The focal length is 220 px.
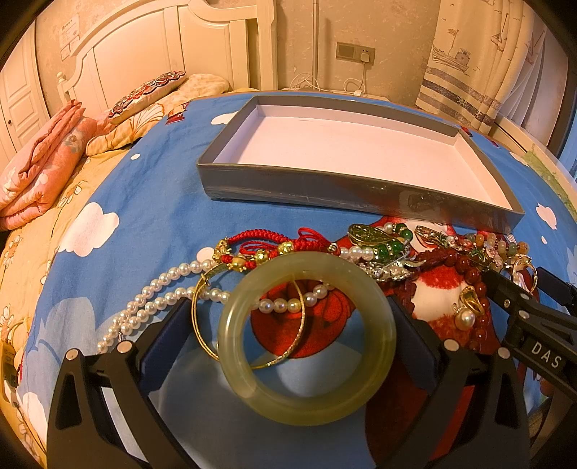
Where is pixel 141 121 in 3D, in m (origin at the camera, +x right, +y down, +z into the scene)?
(-0.511, -0.408, 0.576)

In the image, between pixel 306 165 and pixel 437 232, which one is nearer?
pixel 437 232

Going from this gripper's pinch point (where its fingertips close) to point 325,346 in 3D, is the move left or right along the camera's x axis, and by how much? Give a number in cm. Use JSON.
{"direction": "right", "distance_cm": 1.9}

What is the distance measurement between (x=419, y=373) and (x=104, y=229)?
0.233 meters

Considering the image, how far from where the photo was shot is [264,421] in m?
0.076

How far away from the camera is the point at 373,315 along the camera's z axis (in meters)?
0.087

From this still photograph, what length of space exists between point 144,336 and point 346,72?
1.113 m

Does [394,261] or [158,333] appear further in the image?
[394,261]

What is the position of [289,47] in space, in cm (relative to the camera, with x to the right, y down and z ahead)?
(0.9, -84.0, 71.6)

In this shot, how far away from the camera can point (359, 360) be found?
94 mm

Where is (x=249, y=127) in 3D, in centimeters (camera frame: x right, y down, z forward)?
(-4.3, -12.3, 22.3)

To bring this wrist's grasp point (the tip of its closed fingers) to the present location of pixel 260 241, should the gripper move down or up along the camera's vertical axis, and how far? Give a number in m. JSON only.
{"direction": "up", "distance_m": 0.033}

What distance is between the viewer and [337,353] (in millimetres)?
97

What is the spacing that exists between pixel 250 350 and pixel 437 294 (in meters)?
0.112

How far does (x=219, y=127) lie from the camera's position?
9.64 inches

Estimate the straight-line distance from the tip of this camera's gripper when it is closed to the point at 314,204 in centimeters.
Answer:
6.5

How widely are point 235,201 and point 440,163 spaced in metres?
0.227

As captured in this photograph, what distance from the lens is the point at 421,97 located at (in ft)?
1.982

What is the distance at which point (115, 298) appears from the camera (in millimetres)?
110

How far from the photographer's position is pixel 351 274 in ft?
0.304

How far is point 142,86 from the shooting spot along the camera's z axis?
628 millimetres

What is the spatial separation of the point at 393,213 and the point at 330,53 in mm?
987

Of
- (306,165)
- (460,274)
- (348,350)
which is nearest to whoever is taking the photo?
(348,350)

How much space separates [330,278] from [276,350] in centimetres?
4.5

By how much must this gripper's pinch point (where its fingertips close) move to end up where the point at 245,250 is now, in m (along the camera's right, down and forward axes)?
(-0.025, -0.027, 0.003)

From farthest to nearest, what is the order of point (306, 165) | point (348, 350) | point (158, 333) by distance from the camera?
1. point (306, 165)
2. point (348, 350)
3. point (158, 333)

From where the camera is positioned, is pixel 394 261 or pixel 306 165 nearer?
pixel 394 261
